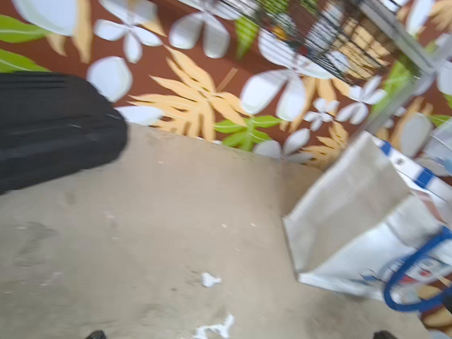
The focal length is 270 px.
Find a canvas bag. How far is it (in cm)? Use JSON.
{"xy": [381, 223], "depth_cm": 40.4}
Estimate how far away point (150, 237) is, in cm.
38.6
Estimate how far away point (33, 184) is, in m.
0.34
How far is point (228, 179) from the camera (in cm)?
57.9
